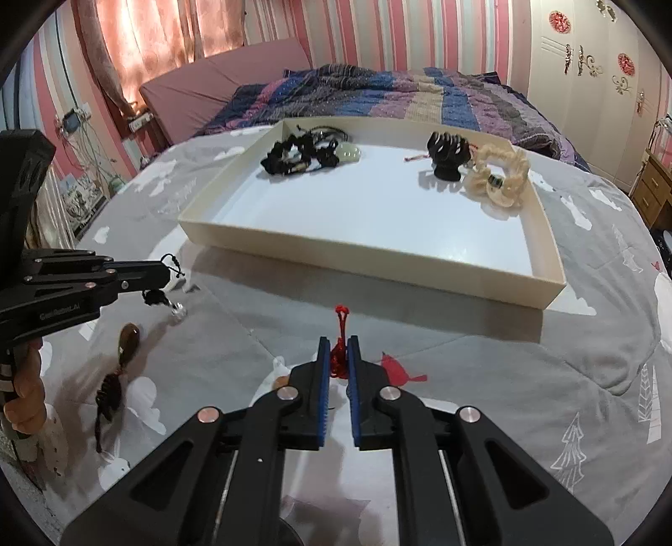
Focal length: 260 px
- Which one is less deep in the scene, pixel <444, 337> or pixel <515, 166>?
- pixel <444, 337>
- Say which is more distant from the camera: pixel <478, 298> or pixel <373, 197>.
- pixel <373, 197>
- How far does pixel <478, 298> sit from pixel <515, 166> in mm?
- 169 millimetres
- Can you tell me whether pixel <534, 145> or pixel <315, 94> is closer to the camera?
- pixel <534, 145>
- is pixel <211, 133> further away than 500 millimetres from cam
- yes
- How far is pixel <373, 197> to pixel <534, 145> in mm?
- 990 millimetres
